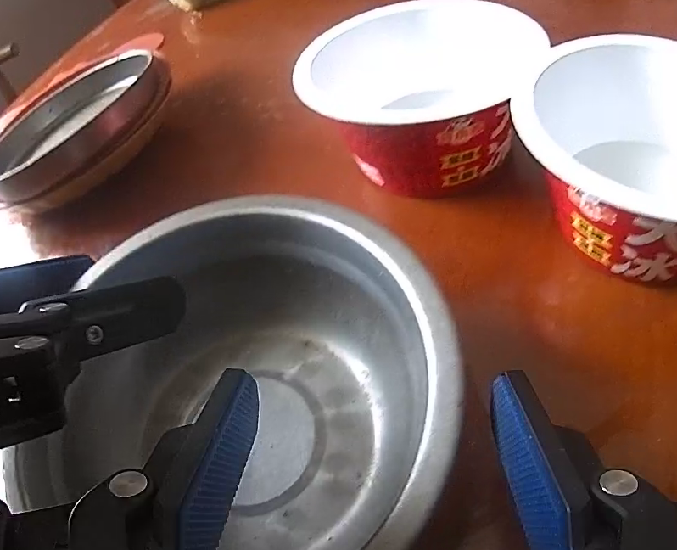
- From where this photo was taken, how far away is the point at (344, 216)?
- 0.163 metres
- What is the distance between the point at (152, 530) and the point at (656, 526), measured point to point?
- 0.079 metres
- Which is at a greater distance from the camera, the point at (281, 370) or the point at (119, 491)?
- The point at (281, 370)
